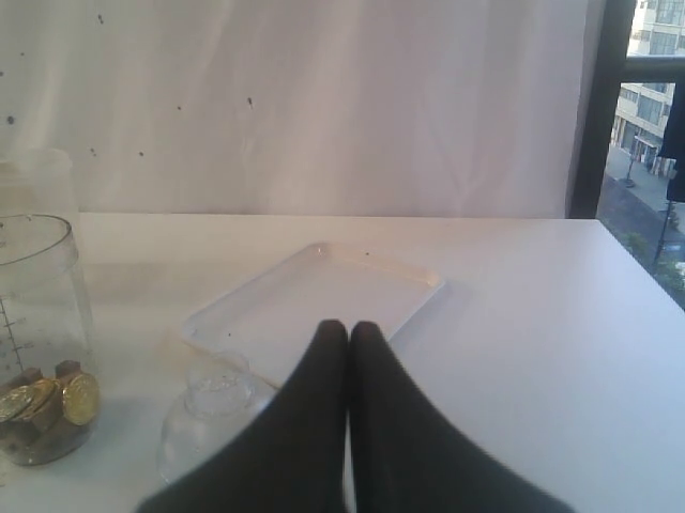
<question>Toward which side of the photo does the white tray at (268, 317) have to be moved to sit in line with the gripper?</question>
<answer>right</answer>
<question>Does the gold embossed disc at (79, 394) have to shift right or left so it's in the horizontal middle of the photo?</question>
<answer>right</answer>
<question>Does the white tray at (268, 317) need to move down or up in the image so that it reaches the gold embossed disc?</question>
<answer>down</answer>
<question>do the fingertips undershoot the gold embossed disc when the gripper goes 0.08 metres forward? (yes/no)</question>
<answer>yes</answer>
